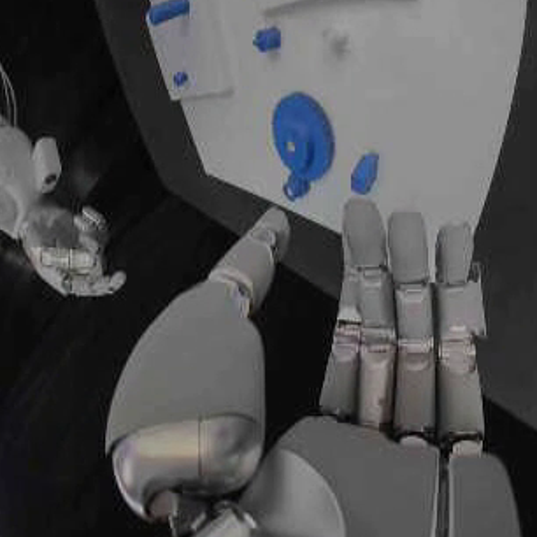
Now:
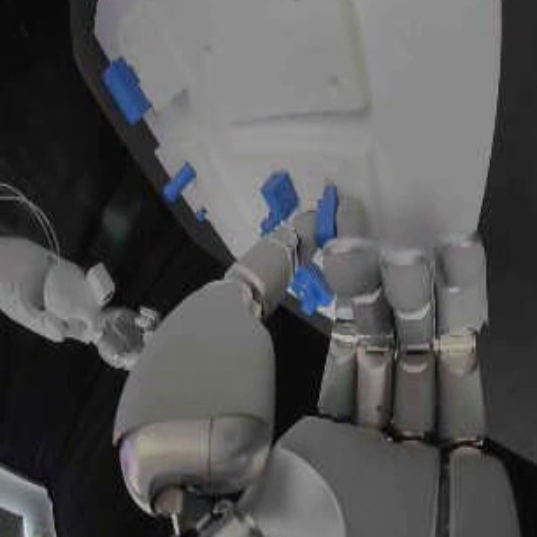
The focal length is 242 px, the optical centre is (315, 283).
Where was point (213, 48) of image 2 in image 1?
out of view
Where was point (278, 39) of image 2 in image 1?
out of view
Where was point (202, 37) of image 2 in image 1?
out of view
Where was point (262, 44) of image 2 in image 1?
out of view
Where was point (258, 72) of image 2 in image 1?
out of view
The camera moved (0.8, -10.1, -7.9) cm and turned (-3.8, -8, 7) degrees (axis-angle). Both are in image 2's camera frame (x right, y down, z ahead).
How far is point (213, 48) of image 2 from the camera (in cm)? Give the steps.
In image 1: out of view, so can't triangulate
Depth ≈ 11.0 cm
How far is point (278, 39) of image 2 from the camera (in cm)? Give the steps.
In image 1: out of view, so can't triangulate
Depth ≈ 8.8 cm
